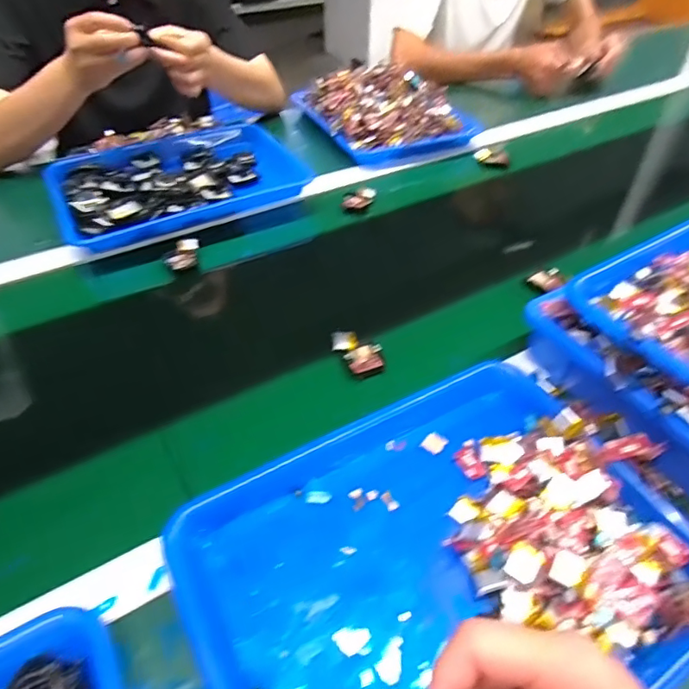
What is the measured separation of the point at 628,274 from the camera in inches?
17.81

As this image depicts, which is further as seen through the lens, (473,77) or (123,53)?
(473,77)

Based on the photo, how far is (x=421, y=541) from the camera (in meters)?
0.370

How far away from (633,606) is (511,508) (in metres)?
0.091

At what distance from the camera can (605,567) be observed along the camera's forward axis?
13.01 inches

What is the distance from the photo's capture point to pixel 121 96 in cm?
89.5

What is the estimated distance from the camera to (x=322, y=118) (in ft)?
2.816

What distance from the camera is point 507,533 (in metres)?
0.353

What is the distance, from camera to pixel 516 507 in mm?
364

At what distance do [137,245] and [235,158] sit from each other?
21.6cm

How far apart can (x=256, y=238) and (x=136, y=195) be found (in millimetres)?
160

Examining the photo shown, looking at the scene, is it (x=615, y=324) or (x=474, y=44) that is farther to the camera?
(x=474, y=44)

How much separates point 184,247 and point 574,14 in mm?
1133

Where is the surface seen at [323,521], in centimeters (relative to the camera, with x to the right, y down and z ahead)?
(-1.6, 13.3, 37.9)

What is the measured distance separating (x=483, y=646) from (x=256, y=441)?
1.046ft

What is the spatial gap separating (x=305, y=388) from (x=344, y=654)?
280mm

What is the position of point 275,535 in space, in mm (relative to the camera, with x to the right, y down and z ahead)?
(-50, 139, 367)

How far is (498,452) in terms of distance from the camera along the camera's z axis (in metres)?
0.414

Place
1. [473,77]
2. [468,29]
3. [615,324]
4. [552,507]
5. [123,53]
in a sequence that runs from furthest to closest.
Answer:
[468,29]
[473,77]
[123,53]
[615,324]
[552,507]

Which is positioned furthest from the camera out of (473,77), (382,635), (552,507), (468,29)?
(468,29)

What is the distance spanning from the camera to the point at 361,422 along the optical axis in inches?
17.38

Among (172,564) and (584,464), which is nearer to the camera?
(172,564)

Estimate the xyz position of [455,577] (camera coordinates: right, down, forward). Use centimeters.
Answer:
(7.8, 16.3, 35.3)
